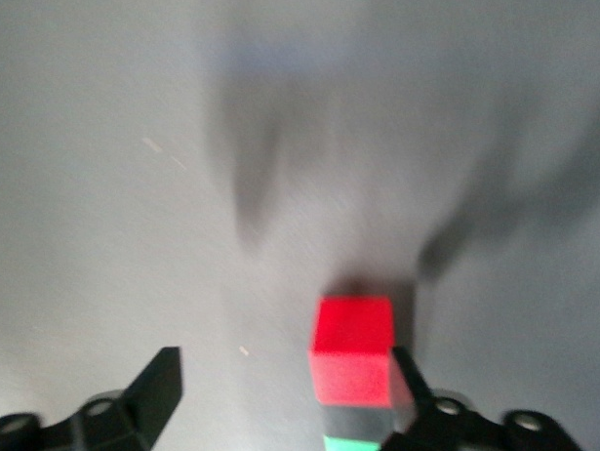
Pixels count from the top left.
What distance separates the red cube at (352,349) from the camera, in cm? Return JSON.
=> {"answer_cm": 15.3}
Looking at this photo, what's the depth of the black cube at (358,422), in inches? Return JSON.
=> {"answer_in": 8.9}
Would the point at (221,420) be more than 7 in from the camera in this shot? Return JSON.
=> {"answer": true}
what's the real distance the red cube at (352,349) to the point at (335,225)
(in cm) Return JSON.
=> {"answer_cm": 5.2}
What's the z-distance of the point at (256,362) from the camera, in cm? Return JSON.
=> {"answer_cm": 21.5}
